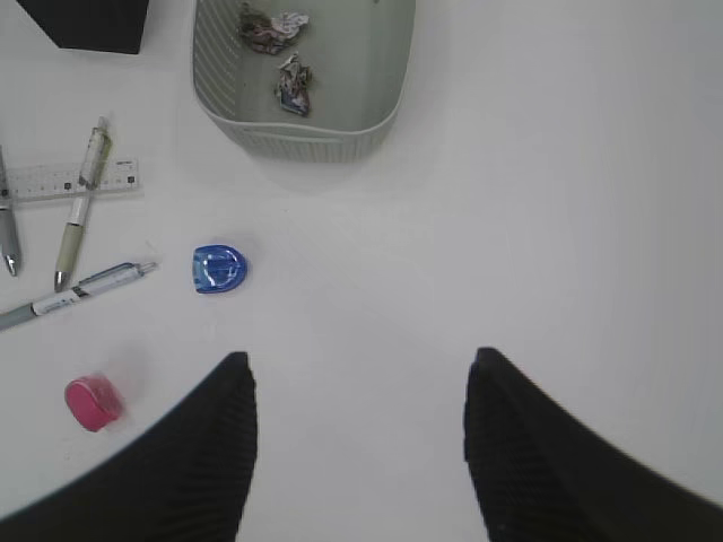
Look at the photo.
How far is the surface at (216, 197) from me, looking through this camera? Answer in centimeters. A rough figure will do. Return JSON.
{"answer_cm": 47}

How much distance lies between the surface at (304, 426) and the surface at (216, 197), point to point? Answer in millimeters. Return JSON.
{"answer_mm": 200}

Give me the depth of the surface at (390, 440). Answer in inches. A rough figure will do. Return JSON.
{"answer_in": 17}

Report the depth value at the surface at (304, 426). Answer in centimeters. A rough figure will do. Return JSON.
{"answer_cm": 43}

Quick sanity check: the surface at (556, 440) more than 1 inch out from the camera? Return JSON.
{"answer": true}

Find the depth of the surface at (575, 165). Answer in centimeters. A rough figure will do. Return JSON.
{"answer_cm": 48}

